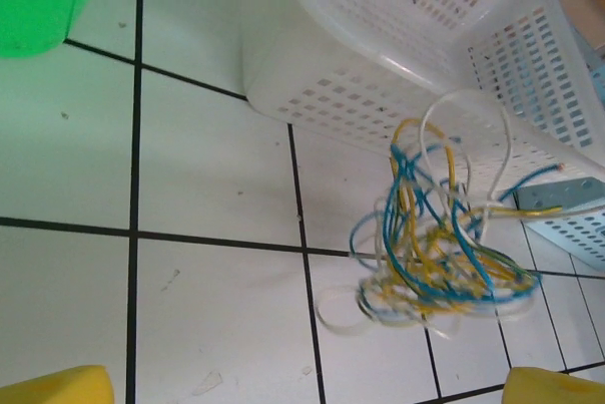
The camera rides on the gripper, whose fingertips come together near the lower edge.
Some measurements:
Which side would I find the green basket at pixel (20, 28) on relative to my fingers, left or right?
left
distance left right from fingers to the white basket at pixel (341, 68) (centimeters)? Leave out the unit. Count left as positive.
-1.7
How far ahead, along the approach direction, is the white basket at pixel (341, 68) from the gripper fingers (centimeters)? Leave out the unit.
13.9
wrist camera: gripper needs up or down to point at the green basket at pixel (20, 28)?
up
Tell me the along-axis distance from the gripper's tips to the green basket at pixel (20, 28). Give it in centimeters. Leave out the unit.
10.7
